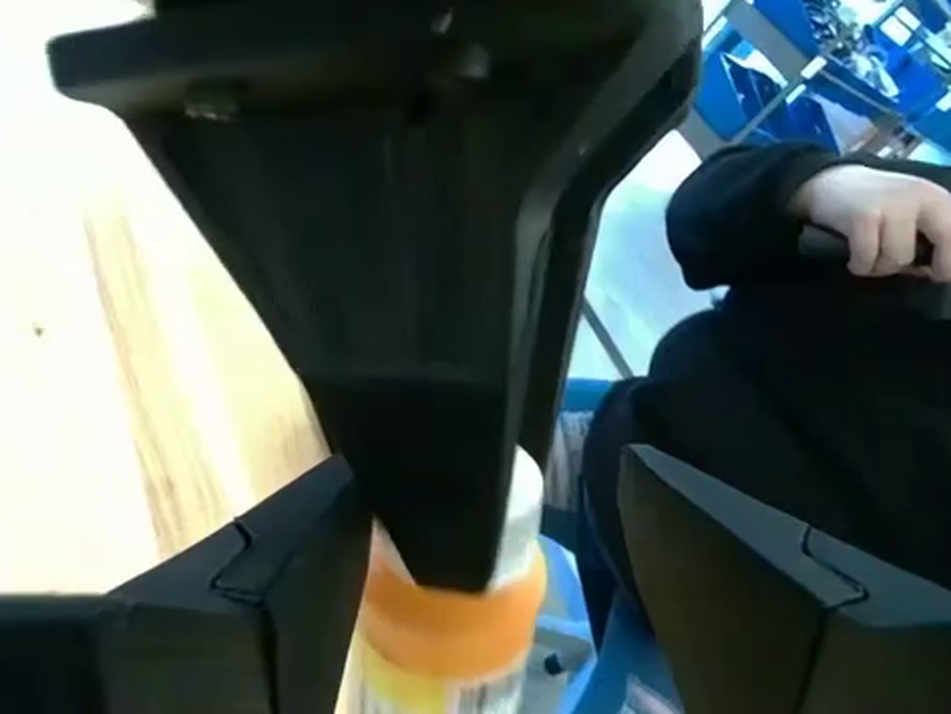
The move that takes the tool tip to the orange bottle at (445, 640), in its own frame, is 0.9 centimeters left, 1.9 centimeters down and 1.9 centimeters back.
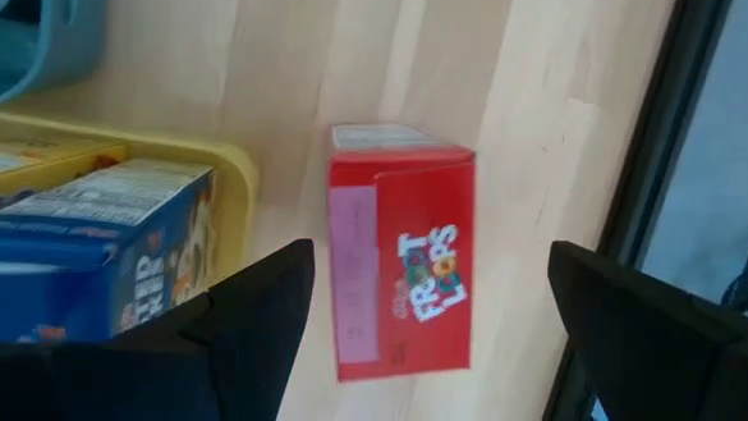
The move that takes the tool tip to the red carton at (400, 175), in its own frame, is 1.0 centimeters left, 1.9 centimeters up and 1.2 centimeters forward.
